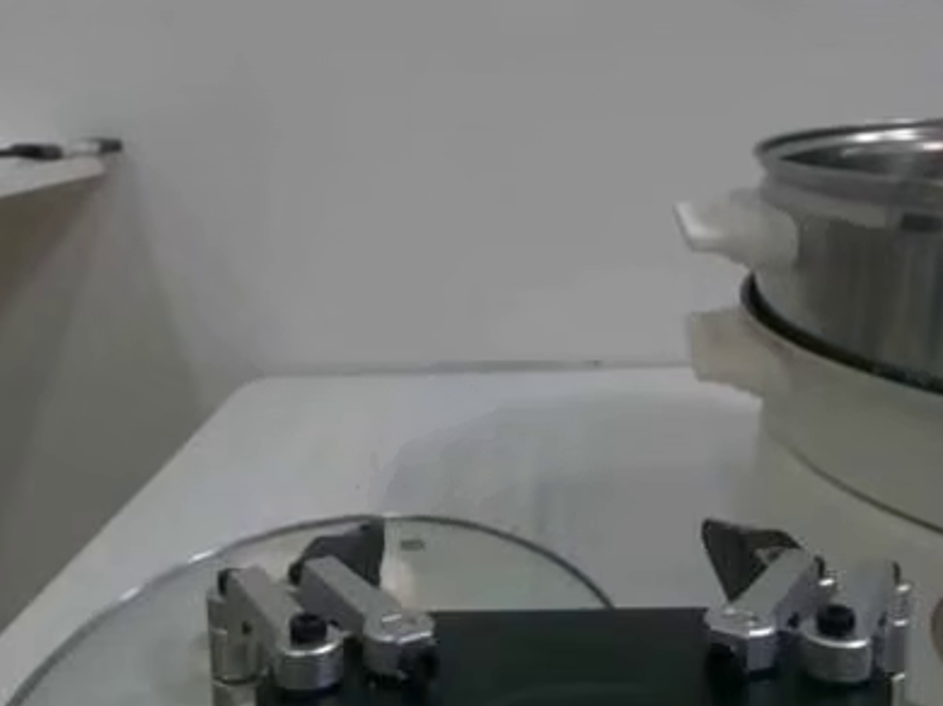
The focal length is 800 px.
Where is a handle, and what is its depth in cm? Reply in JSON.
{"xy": [736, 228], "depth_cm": 33.7}
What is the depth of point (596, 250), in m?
0.69
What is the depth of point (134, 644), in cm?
39.5
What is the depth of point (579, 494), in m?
0.52
